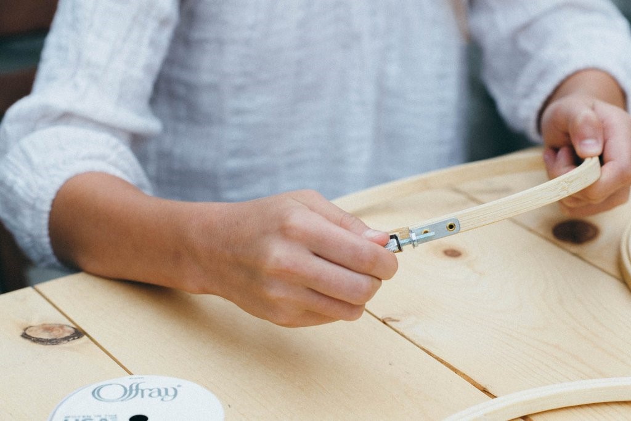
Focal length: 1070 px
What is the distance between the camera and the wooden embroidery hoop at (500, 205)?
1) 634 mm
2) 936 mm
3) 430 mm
1
